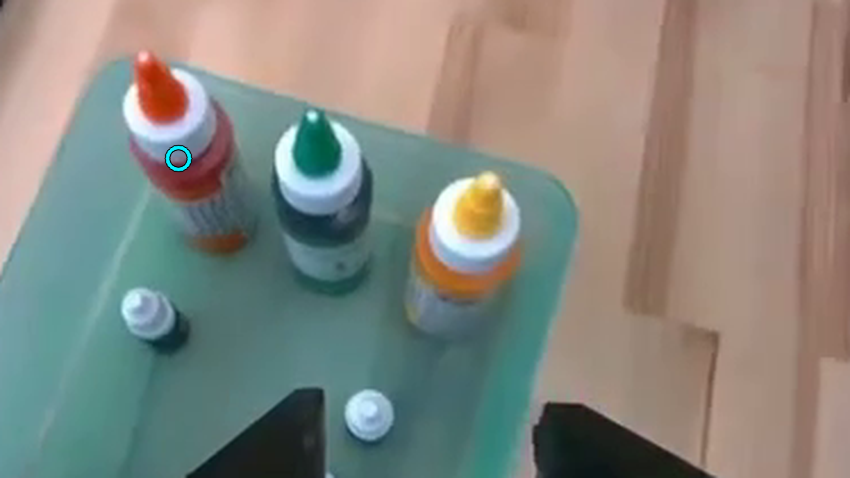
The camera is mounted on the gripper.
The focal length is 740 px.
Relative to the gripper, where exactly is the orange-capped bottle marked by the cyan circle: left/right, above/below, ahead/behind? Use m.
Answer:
Left 0.073 m, then up 0.016 m, then forward 0.143 m.
